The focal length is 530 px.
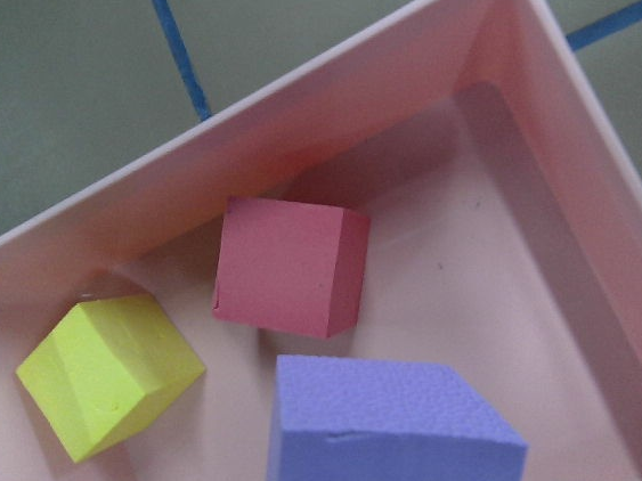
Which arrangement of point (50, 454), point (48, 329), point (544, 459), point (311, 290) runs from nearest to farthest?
point (311, 290) < point (544, 459) < point (50, 454) < point (48, 329)

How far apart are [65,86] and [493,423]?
1.175ft

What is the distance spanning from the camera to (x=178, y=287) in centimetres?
32.3

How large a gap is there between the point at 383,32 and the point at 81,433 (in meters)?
0.240

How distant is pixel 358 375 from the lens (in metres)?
0.110

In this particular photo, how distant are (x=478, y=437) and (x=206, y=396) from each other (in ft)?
0.826

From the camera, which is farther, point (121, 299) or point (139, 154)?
point (139, 154)

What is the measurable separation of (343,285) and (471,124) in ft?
0.363

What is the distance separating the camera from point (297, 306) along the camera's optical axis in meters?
0.240

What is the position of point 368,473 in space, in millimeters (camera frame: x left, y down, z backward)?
(-8, 40, -90)

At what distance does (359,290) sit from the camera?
287 millimetres

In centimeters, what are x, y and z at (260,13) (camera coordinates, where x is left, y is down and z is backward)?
(3.7, -13.8, -31.9)

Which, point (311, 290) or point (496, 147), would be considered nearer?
point (311, 290)

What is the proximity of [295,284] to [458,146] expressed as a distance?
117 mm

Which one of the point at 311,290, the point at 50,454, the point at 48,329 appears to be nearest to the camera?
the point at 311,290

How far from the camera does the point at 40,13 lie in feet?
1.198

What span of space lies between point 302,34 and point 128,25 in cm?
12.1

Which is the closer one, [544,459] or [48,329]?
[544,459]

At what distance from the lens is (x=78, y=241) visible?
28.3 cm

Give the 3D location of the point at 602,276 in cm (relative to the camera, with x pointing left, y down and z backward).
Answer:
(-13.6, 1.7, -25.1)

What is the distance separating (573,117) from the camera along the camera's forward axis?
0.670 ft

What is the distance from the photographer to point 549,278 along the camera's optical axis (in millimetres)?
263

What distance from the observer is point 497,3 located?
0.210 metres
